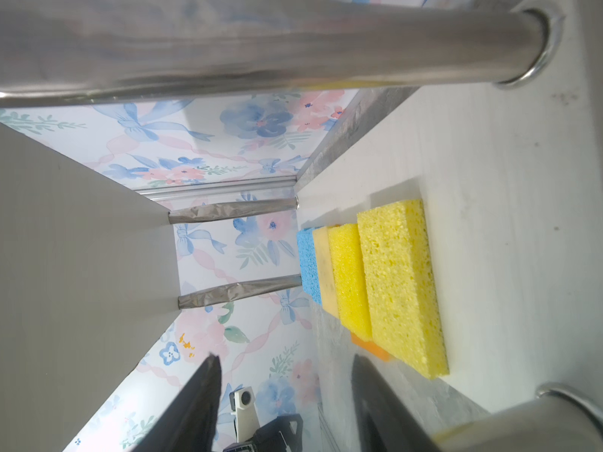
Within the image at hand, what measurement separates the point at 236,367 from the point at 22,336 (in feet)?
2.53

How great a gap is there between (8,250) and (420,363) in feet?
0.92

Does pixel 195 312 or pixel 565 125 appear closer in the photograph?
pixel 565 125

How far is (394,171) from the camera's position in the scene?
0.23 meters

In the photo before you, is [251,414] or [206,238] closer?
[251,414]

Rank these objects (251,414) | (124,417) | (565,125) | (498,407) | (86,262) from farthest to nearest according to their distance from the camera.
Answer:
(124,417), (251,414), (86,262), (498,407), (565,125)

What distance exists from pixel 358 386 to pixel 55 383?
205 mm

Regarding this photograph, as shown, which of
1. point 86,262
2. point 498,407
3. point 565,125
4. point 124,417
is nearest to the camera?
point 565,125

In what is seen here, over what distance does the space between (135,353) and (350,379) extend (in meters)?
0.44

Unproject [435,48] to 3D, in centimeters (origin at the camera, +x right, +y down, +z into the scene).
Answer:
(5.3, -6.6, 10.5)

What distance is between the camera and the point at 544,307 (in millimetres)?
125

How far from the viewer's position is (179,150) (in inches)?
21.59

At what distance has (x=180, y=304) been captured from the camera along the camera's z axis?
484 millimetres

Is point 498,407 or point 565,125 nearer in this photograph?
point 565,125

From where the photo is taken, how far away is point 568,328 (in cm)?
11.7

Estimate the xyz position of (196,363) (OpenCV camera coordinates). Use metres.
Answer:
(-0.333, 0.407, 0.781)

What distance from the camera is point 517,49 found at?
112 millimetres

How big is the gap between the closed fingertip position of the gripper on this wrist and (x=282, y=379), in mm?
874

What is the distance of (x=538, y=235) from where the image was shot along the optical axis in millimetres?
124

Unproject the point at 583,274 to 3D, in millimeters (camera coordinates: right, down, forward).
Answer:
(113, 18, 110)

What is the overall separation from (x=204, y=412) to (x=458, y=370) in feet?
0.58

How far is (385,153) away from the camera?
234 mm

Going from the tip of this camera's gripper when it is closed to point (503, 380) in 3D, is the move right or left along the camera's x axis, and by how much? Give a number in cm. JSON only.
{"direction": "right", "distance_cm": 11.6}

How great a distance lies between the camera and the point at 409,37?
3.95 inches

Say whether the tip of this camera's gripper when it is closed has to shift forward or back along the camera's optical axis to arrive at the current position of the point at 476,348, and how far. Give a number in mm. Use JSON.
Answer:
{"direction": "forward", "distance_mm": 67}

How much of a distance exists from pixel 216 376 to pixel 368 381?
0.05 metres

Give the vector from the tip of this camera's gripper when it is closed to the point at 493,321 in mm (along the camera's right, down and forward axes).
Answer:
(114, 0, 56)
